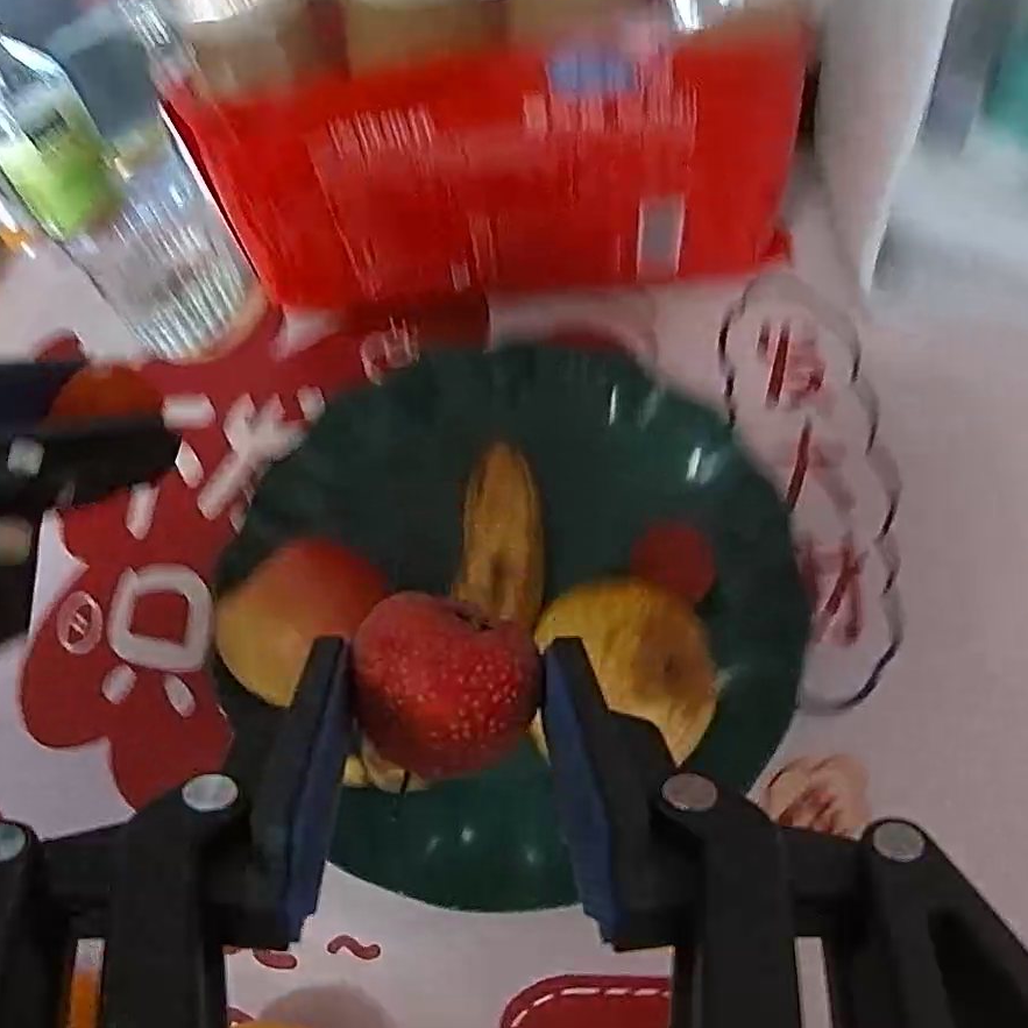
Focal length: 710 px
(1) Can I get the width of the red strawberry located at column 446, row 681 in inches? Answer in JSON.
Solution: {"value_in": 1.2}
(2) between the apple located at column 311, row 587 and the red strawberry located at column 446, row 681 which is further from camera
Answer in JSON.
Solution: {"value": "apple"}
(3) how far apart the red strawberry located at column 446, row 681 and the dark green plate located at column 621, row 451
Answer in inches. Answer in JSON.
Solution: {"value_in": 8.3}
